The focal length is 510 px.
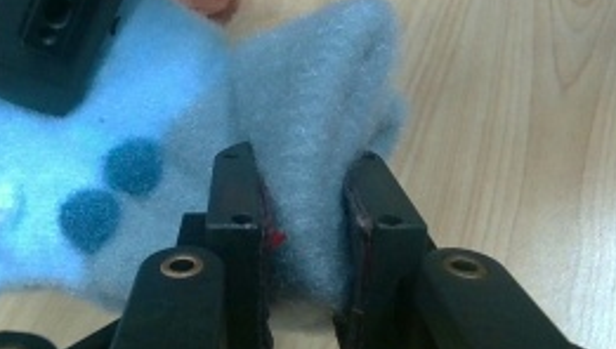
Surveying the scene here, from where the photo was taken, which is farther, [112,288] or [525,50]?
[525,50]

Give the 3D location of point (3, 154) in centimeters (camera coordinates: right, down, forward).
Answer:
(-6.8, -0.4, 10.7)

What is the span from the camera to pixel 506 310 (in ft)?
0.214

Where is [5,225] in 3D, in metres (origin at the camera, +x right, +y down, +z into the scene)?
(-0.066, 0.011, 0.105)

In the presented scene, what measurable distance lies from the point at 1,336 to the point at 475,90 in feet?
0.688

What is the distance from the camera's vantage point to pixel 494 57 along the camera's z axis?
0.772 feet

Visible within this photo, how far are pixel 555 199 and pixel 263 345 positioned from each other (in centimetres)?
15.8

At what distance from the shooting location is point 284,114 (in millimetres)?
91

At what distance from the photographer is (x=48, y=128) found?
10.9 cm

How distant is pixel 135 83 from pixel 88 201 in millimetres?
27

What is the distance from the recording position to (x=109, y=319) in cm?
20.7

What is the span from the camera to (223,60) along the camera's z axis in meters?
0.111

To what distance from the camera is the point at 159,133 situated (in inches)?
4.01

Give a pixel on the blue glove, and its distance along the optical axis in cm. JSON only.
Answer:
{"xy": [100, 123], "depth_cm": 11.2}

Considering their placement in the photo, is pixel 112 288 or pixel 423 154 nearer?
pixel 112 288

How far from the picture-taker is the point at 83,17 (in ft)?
0.315

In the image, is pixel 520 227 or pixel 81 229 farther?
pixel 520 227
